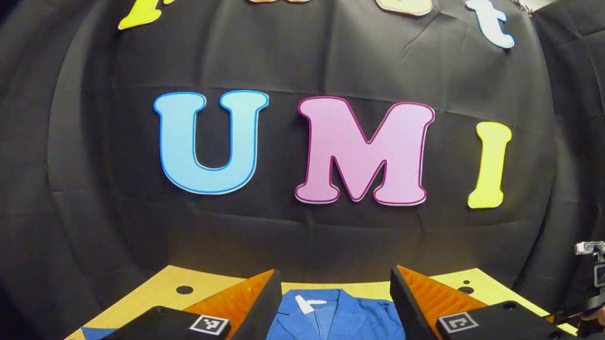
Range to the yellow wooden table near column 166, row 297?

0.528 m

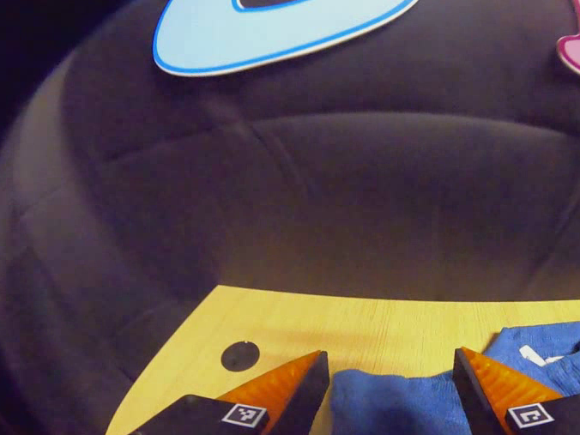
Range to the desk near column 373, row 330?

0.284 m

